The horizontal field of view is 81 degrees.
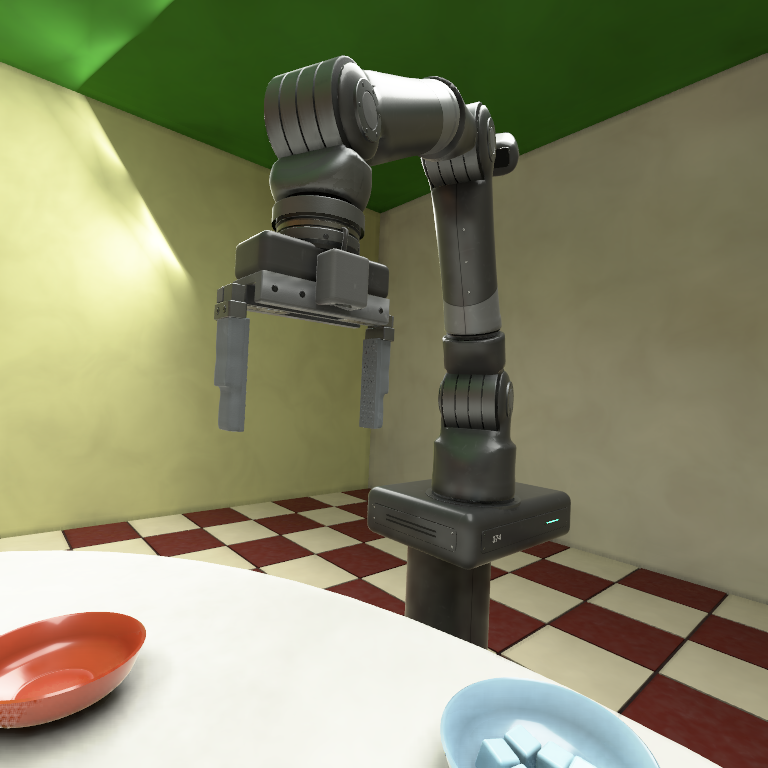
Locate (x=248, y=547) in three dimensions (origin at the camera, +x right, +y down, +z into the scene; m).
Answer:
(-0.852, 1.028, 2.816)

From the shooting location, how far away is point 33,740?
0.361 m

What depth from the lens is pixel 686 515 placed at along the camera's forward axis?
2.610m

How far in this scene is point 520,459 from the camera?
343.3cm

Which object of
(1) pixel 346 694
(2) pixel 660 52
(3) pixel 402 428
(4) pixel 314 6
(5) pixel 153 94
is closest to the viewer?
(1) pixel 346 694

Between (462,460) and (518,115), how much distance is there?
123.03 inches

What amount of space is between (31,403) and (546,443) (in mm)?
3503

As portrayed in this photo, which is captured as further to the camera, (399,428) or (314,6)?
(399,428)

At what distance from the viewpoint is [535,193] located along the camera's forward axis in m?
3.448

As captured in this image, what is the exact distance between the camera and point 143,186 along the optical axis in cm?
330.7

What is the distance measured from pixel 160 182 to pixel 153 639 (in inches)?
145.04

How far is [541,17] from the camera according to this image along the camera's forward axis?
2276 millimetres

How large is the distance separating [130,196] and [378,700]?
3.757 m

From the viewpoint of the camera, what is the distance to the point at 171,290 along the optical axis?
135.61 inches

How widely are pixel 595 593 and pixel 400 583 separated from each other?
1.031 metres

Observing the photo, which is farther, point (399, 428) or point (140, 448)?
point (399, 428)

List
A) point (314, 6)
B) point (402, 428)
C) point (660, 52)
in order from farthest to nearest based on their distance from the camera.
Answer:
point (402, 428) → point (660, 52) → point (314, 6)

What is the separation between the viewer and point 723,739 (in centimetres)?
135.9

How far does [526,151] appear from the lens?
350.5cm

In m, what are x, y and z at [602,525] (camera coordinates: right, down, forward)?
(1.444, 0.935, 2.958)

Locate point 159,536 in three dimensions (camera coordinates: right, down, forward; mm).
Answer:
(-1477, 1003, 2946)

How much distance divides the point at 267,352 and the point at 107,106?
207.7 cm

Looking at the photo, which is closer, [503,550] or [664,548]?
[503,550]
